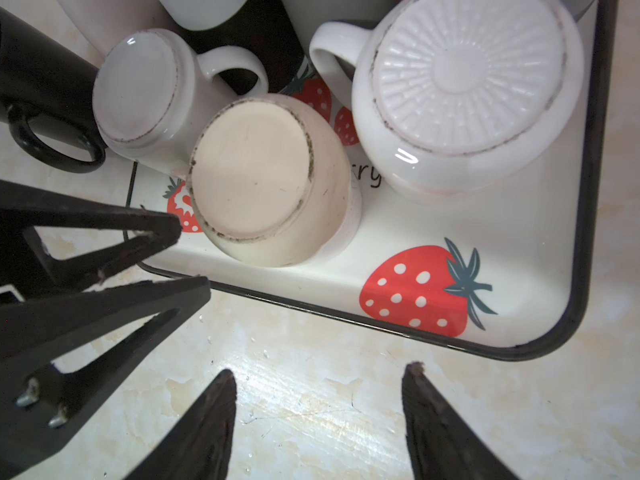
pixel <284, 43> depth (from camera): 8 in.
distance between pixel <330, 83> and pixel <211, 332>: 8 in.
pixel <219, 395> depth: 3 in.
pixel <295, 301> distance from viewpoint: 8 in.
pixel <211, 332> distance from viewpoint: 9 in.
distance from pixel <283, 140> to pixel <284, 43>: 5 in.
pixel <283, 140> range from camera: 5 in.
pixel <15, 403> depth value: 3 in.
